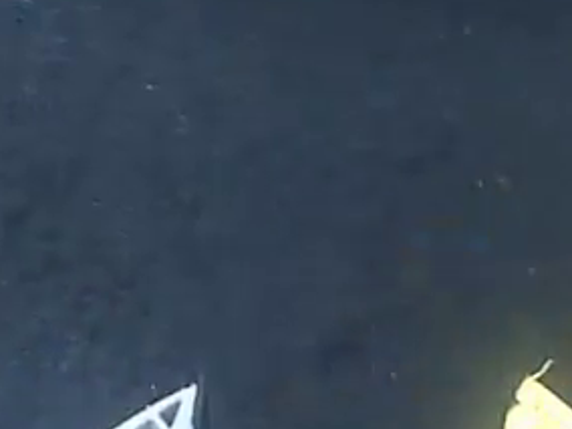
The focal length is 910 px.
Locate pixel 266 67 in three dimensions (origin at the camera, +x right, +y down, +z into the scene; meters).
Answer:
(-0.005, -0.039, 0.248)

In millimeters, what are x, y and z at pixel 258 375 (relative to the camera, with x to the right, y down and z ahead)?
(-6, 34, 190)

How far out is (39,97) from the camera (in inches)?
9.22

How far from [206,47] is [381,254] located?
79 millimetres

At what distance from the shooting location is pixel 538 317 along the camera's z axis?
0.674ft

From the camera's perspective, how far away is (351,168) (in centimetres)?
22.8

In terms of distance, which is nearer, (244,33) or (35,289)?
(35,289)

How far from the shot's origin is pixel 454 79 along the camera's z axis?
252 millimetres

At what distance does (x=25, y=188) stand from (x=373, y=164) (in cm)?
8.4

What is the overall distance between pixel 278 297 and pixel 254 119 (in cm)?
5.4

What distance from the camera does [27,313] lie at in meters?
0.195

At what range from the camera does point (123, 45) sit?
24.8 centimetres

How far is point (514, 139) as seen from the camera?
9.44 inches

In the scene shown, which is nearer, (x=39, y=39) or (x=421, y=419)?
(x=421, y=419)

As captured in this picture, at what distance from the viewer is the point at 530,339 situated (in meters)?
0.202

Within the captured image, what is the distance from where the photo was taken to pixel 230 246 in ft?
0.690

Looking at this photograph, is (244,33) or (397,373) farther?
(244,33)

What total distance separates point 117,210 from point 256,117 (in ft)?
0.149

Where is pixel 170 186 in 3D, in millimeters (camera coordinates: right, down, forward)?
(-28, -7, 220)

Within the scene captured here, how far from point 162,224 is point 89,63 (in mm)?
56

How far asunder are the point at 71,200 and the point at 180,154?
29 millimetres
